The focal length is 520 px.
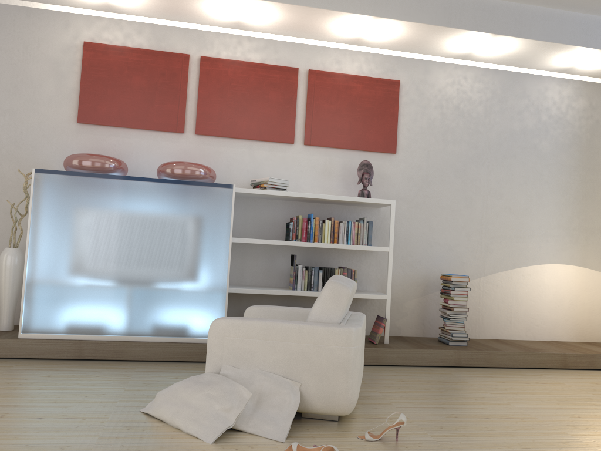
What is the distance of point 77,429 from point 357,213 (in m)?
3.50

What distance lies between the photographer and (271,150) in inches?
211

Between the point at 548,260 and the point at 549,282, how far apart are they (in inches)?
9.9

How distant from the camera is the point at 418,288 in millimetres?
5600

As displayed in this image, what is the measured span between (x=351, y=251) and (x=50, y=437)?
11.4 feet

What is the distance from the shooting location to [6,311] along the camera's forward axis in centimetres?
451

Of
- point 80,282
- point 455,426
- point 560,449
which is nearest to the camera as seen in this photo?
point 560,449

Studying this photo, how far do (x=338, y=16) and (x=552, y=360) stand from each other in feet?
12.8

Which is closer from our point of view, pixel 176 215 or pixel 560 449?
pixel 560 449

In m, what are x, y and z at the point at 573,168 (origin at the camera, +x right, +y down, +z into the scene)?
(3.14, -0.66, 6.00)

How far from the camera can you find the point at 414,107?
5.67 meters

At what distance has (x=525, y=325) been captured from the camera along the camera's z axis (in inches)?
229

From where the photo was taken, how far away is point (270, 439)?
9.05 feet

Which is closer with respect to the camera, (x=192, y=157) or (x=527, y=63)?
(x=192, y=157)

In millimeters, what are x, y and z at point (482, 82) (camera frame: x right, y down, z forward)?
(2035, -1601, 5830)

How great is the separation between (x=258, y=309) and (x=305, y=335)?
3.02 feet

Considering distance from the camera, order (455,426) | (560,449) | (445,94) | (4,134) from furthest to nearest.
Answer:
(445,94) > (4,134) > (455,426) > (560,449)

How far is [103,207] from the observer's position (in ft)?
14.4

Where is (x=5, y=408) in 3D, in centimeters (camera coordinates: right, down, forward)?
(-170, 106, 300)

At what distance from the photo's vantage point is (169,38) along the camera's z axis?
5.22m

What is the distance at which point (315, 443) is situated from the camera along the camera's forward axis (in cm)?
274

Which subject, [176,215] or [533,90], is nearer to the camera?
[176,215]

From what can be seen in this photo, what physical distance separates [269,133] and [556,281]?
363 centimetres
